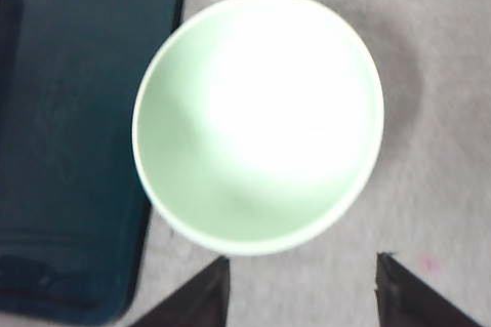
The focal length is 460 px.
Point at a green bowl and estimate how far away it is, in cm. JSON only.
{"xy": [258, 114], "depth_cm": 30.3}
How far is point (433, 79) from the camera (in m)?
0.279
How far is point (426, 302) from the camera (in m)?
0.096
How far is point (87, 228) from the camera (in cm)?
30.5
